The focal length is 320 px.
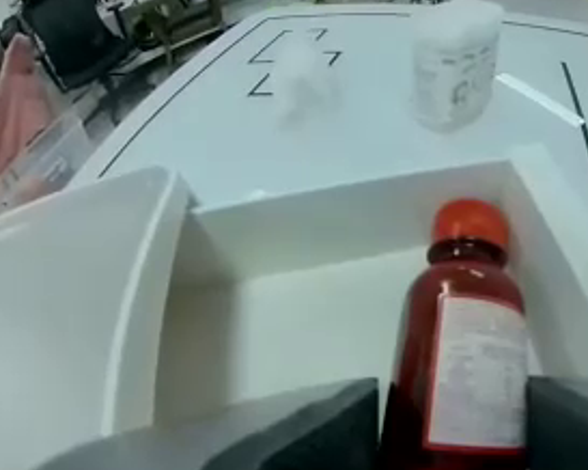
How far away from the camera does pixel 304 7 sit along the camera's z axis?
48.3 centimetres

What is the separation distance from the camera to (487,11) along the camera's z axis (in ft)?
0.555

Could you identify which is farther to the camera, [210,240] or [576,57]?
[576,57]

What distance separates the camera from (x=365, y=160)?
228 millimetres

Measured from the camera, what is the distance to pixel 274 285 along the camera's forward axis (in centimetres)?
17.2

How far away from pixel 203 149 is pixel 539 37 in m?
0.396

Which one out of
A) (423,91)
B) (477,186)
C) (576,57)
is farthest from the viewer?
(576,57)

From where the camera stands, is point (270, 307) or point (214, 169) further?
point (214, 169)

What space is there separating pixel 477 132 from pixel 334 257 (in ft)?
0.503

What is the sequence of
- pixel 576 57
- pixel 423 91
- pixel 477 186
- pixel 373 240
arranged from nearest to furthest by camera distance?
pixel 477 186
pixel 373 240
pixel 423 91
pixel 576 57

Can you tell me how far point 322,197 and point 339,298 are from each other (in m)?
0.051

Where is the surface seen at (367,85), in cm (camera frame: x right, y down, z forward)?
(6.1, -14.3, 29.1)

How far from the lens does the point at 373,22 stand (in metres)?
0.386

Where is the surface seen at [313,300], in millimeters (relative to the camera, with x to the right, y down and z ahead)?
(8, 31, 160)

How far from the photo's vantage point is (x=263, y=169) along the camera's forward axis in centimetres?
25.6

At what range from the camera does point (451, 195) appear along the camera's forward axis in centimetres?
12.5

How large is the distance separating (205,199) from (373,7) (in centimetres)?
38.6

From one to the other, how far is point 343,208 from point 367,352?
0.208 ft

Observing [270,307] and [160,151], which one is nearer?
[270,307]

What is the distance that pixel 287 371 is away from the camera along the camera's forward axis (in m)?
0.145

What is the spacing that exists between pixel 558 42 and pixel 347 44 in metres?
0.264

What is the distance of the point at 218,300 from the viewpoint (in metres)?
0.178

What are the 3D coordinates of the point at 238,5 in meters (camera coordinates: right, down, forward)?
(-0.693, -2.096, 2.886)
